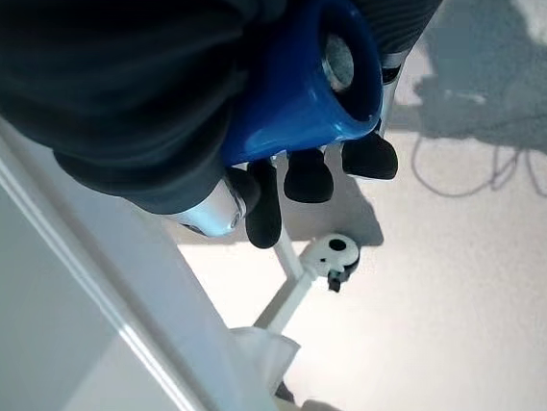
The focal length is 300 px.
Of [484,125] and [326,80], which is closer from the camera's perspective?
[326,80]

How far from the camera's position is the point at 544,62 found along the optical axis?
39.3cm

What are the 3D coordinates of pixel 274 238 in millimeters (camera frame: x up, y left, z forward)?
(-15, 0, 141)

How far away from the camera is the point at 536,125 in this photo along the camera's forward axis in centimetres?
43.3

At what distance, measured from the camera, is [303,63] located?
81mm

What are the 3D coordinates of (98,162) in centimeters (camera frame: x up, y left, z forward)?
(0.9, 3.7, 6.5)

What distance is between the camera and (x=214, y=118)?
0.07 metres

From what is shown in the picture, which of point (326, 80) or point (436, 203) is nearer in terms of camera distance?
point (326, 80)

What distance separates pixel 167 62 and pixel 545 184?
0.59 meters

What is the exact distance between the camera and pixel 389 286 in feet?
2.22

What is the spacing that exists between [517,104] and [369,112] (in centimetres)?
48.0

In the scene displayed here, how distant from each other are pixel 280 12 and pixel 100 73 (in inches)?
1.57

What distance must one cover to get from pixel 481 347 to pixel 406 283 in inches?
8.50

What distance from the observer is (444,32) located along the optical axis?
419mm

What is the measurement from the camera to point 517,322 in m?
0.59

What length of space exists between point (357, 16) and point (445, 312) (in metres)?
0.72

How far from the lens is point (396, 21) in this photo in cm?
8.3

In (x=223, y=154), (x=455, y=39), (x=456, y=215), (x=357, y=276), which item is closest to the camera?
(x=223, y=154)

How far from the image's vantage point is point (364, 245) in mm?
653

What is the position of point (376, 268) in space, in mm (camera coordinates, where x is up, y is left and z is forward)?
(-138, -227, 669)

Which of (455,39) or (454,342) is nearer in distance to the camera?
(455,39)

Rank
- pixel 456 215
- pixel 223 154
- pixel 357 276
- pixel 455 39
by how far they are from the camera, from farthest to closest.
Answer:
pixel 357 276, pixel 456 215, pixel 455 39, pixel 223 154

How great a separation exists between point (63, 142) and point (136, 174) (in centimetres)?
1.5
